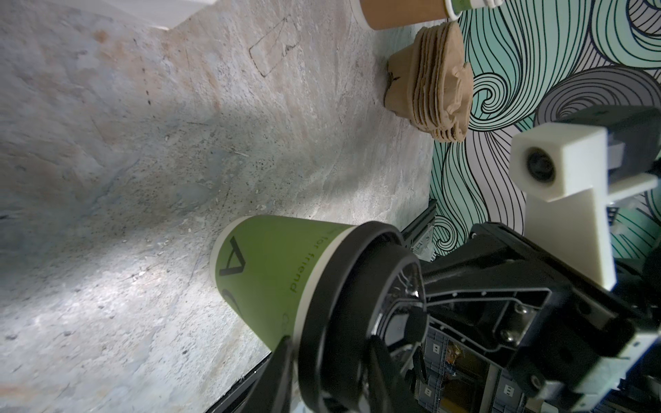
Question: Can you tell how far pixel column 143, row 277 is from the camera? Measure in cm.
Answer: Depth: 13.1 cm.

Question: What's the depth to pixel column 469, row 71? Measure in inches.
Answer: Around 14.2 in.

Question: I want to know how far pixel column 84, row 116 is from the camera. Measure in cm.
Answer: About 10.4 cm from the camera.

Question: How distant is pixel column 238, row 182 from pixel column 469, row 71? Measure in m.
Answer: About 0.393 m.

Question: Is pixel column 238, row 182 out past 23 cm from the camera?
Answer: No

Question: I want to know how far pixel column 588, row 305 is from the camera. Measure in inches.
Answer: Roughly 5.0 in from the viewpoint.

